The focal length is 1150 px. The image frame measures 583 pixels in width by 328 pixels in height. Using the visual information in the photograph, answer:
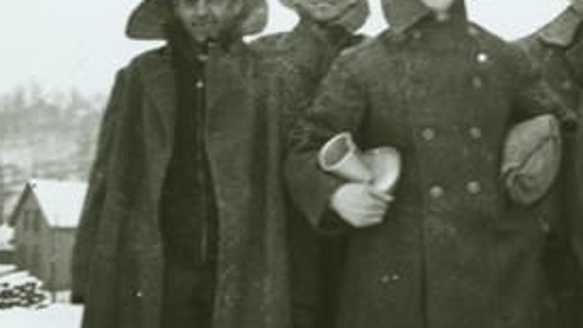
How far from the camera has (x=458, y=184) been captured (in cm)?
353

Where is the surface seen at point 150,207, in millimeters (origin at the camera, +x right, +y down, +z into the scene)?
(-493, 155, 4153)

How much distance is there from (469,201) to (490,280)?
9.9 inches

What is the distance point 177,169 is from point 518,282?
1.32 m

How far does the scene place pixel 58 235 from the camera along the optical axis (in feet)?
18.6

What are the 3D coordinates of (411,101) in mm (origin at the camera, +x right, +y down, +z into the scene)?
(376, -198, 3607)

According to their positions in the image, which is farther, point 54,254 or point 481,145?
point 54,254

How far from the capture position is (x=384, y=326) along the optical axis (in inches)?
138

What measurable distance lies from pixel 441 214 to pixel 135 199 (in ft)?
4.01

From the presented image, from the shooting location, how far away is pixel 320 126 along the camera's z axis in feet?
12.2

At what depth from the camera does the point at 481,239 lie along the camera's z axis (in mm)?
3514

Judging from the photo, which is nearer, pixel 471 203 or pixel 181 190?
pixel 471 203

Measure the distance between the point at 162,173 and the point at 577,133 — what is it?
1.45m

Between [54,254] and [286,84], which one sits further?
[54,254]

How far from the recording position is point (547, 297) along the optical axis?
3923mm

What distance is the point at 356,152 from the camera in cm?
352

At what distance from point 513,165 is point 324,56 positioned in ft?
3.32

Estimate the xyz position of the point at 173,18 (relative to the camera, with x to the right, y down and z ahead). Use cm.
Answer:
(-42, -53, 429)

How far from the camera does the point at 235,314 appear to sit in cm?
391

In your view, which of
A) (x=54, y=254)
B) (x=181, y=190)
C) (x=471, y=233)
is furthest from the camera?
(x=54, y=254)

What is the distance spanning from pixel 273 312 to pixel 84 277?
0.78 meters

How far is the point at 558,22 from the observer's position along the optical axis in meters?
4.42

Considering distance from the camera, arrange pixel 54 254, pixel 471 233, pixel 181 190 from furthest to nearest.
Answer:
pixel 54 254
pixel 181 190
pixel 471 233
